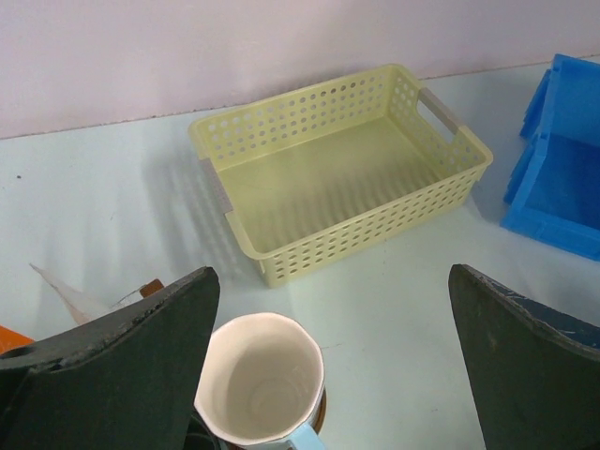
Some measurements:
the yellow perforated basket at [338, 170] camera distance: 0.54 m
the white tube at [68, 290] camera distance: 0.29 m
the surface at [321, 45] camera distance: 0.59 m
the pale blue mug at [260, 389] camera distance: 0.35 m
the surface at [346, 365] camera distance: 0.39 m
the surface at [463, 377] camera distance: 0.38 m
